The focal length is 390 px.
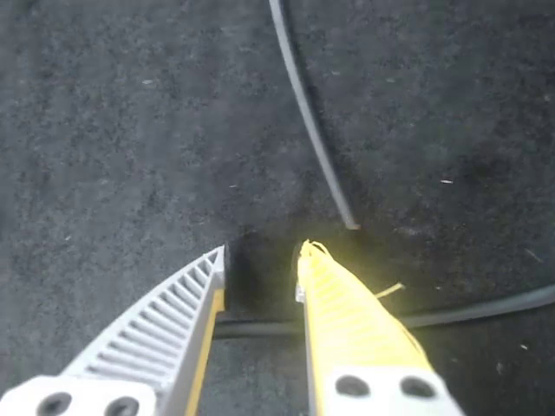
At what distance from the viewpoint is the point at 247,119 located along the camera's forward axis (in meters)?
0.12

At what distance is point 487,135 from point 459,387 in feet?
0.25

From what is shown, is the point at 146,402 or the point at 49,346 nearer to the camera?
the point at 146,402

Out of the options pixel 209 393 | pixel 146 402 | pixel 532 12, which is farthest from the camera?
pixel 209 393

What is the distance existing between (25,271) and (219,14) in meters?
0.11

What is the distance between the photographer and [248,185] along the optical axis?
123 millimetres

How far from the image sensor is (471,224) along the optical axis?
0.380 ft

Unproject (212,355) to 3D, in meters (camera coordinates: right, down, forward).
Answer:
(-0.018, 0.050, 0.129)

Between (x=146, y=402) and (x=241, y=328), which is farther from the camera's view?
(x=241, y=328)

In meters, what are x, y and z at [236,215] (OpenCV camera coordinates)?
(-0.010, 0.004, 0.124)

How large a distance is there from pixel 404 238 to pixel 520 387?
5.6 cm

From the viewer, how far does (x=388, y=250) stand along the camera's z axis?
119mm

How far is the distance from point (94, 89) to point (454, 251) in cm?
12.1

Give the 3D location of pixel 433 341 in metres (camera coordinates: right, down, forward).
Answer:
(0.050, 0.042, 0.119)

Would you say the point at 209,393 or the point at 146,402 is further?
the point at 209,393

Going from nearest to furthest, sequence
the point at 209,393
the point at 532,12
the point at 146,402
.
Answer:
the point at 146,402 < the point at 532,12 < the point at 209,393

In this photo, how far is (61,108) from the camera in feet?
0.42

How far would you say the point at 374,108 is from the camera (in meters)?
0.12

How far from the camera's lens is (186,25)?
12.1 centimetres

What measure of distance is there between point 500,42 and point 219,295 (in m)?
0.11

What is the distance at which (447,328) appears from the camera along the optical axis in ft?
0.39

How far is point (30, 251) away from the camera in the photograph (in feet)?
0.44

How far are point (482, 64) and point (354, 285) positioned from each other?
0.07m
